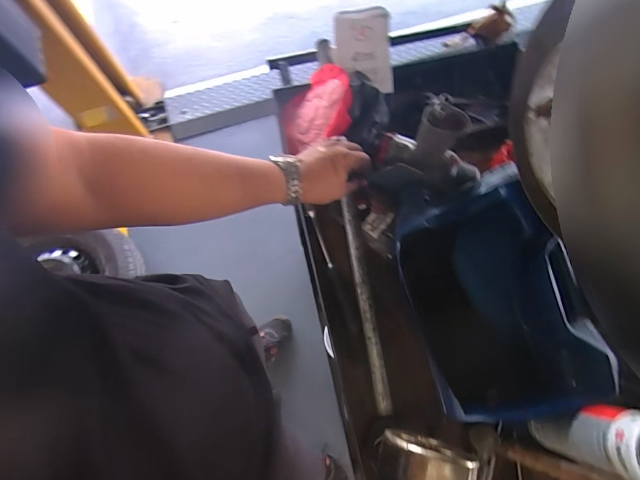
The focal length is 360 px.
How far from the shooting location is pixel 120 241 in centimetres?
128.7

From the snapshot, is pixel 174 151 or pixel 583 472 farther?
pixel 583 472

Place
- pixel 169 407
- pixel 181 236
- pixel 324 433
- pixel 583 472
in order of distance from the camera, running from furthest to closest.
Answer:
pixel 181 236
pixel 324 433
pixel 583 472
pixel 169 407

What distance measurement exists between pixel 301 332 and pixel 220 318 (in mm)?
822

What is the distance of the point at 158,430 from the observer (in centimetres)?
25.3

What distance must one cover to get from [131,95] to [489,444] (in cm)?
170.3

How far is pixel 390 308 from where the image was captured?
22.20 inches

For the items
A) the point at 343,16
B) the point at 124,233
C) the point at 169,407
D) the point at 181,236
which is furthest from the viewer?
the point at 181,236

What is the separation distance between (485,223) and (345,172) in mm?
253

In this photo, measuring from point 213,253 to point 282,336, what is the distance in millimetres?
521

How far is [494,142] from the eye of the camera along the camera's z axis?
0.624m

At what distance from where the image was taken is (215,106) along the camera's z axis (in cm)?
162.7

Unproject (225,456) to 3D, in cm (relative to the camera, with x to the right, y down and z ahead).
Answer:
(-7.9, 18.0, 30.3)

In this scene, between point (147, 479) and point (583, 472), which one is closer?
point (147, 479)

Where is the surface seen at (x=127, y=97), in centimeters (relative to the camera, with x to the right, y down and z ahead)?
(-81.6, -60.7, 153.8)

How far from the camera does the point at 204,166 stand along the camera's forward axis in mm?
404

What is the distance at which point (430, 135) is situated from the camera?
45.6cm

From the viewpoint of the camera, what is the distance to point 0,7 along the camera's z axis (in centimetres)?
80.8

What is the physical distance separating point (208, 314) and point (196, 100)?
4.666 ft

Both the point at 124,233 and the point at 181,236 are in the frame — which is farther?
the point at 181,236

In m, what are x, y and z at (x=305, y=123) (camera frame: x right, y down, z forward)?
(-0.025, -0.196, 0.610)

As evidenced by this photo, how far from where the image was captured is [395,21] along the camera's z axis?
1266 millimetres

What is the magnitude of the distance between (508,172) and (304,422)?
3.366ft
